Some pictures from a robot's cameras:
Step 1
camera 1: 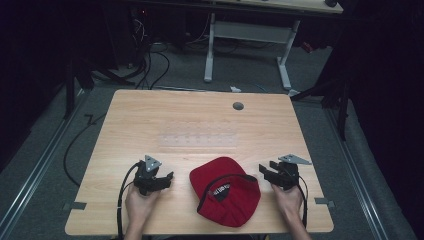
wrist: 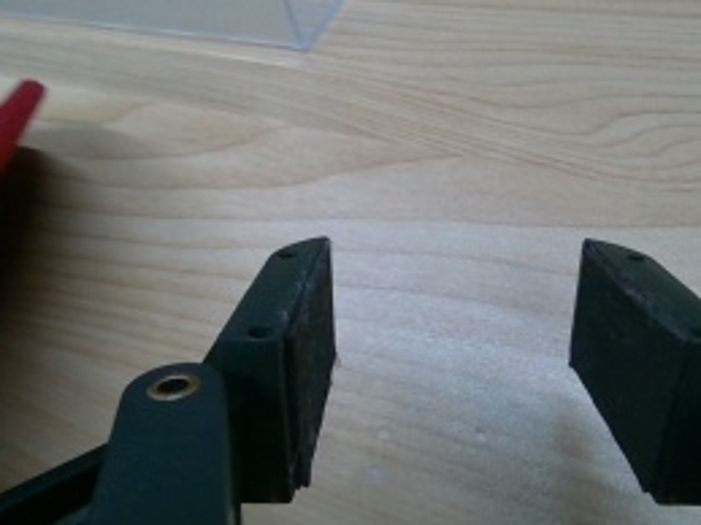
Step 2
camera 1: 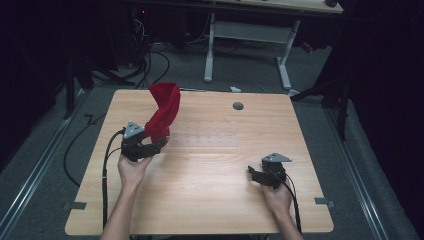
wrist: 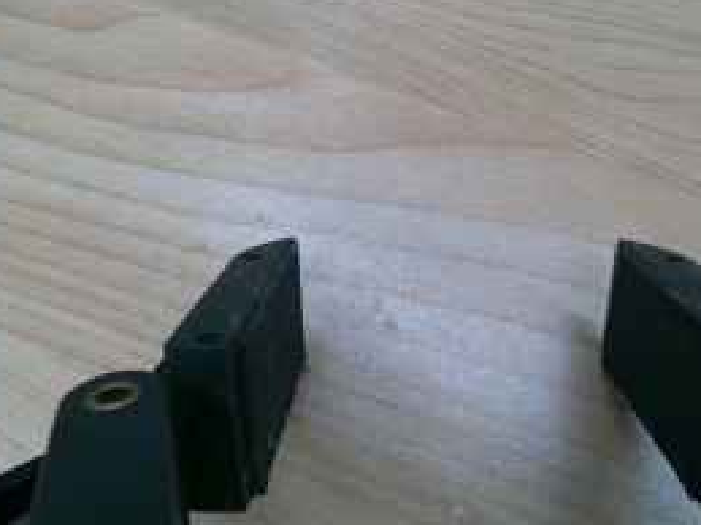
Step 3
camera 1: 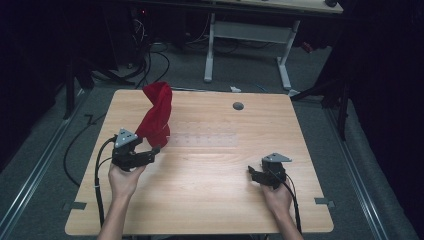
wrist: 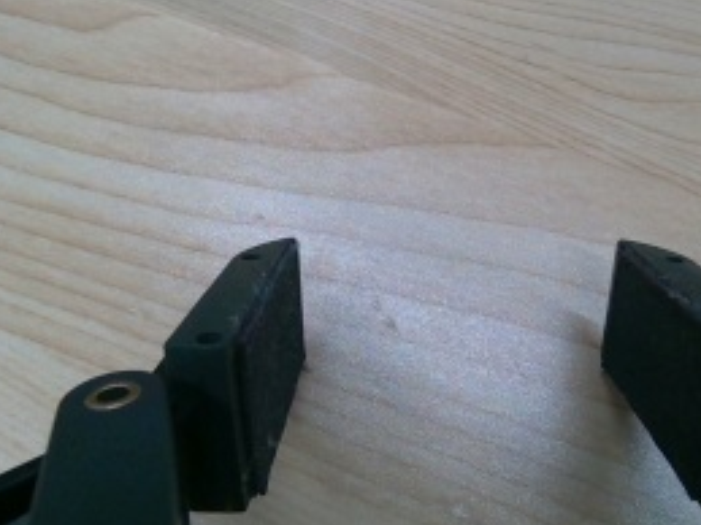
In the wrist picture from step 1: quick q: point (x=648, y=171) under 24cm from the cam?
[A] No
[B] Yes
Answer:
[B]
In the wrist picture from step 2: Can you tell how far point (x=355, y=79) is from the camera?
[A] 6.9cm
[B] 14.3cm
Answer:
[B]
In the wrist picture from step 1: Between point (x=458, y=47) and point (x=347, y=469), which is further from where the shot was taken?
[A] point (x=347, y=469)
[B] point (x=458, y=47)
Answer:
[B]
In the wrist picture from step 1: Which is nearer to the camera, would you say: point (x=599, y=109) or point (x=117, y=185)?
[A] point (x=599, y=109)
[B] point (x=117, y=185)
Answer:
[A]
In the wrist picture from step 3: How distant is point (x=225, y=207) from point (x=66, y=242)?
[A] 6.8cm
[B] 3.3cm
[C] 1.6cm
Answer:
[B]
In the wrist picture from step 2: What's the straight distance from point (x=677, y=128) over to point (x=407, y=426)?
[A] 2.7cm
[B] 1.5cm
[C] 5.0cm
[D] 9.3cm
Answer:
[D]
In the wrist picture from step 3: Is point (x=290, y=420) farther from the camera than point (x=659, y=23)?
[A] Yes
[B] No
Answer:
[B]
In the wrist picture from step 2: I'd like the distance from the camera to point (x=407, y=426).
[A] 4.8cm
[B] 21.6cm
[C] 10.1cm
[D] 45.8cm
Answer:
[C]
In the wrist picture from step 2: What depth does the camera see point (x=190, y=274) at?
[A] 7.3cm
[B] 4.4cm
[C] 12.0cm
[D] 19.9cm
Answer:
[C]
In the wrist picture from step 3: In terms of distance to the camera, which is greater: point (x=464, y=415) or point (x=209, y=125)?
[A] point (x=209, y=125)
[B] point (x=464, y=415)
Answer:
[A]
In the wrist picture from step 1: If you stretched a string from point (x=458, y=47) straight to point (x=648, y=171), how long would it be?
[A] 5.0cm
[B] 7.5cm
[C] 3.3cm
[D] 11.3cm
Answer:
[B]
